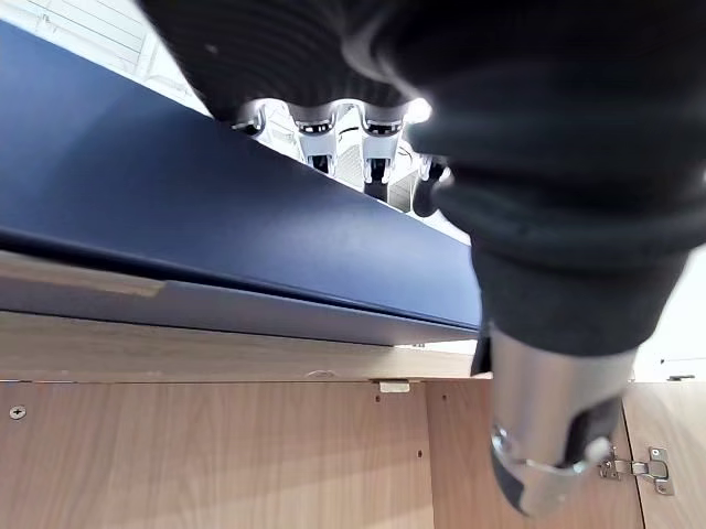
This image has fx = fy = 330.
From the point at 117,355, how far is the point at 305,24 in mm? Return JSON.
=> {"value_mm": 102}
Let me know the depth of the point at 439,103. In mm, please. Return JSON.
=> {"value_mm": 51}
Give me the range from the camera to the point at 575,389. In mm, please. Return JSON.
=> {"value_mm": 56}
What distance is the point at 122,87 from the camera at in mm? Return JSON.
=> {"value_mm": 67}
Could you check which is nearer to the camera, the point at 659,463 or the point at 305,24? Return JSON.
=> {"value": "point at 305,24"}
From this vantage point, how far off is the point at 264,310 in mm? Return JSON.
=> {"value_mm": 90}
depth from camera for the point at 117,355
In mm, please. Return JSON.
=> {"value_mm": 100}
